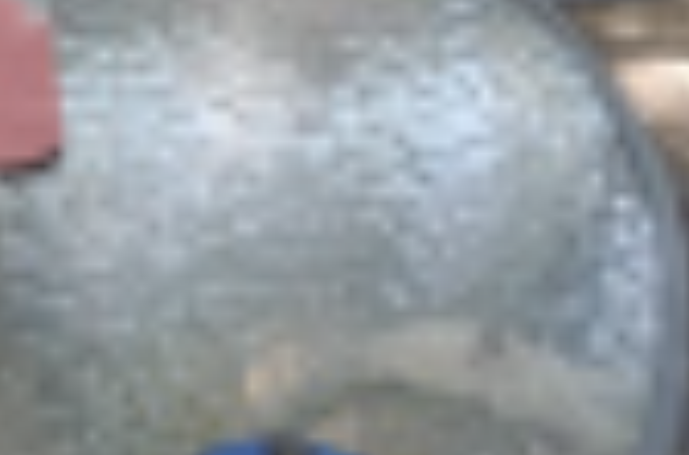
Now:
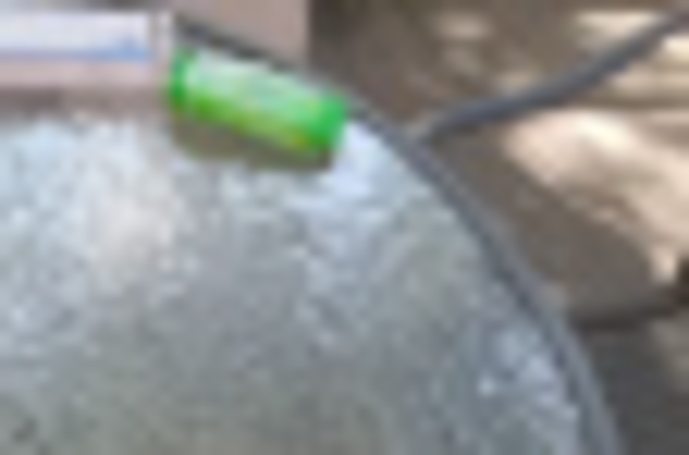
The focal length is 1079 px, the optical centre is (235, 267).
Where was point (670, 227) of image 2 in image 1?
out of view
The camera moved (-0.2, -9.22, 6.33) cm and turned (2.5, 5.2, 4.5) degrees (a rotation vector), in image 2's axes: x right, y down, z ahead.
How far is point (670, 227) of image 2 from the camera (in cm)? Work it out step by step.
Match in image 1: out of view, so can't triangulate
Depth by eye: about 188.1 cm
